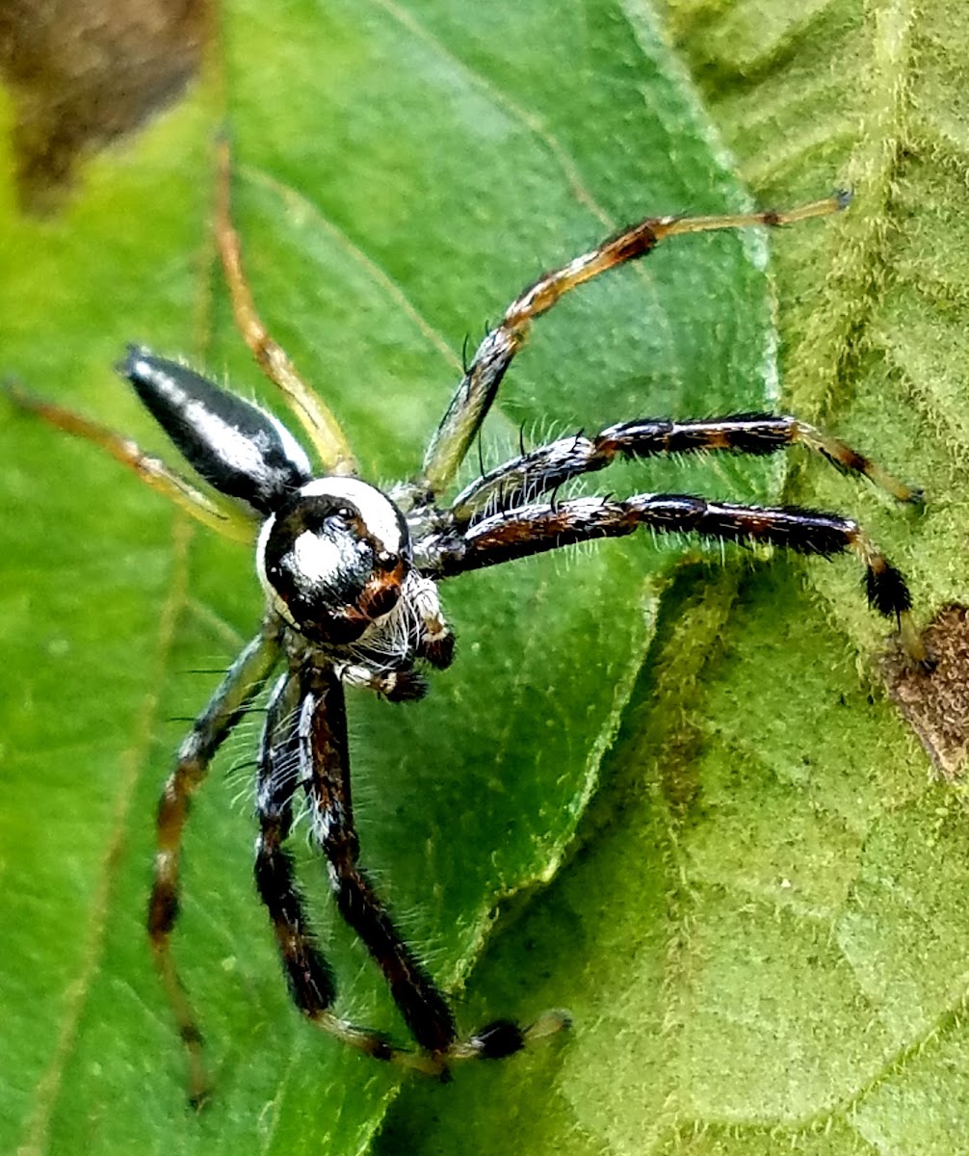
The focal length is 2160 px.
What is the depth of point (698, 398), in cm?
3.8
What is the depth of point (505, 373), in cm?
3.8
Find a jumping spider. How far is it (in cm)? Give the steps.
Pixel: (391, 596)
Edges: (155, 958), (668, 222)
Size in the image = sqrt((668 - 155)^2 + (958 - 222)^2) = 897 px
Real size ≈ 1.6 cm
Distance from the camera = focal length * real size / size in the image = 2160 * 1.6 / 897 = 3.9 cm
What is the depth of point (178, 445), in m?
0.039
